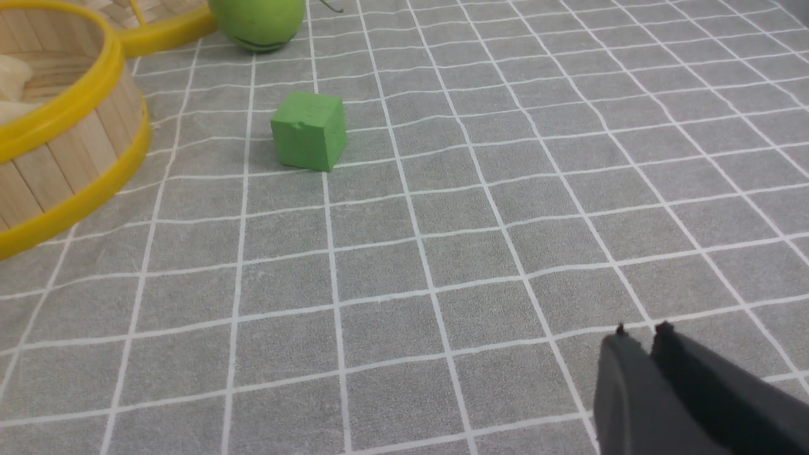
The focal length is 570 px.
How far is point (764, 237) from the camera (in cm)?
30.6
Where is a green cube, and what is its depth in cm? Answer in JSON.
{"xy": [310, 131], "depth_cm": 34.2}
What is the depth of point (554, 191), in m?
0.341
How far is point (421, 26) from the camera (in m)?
0.516
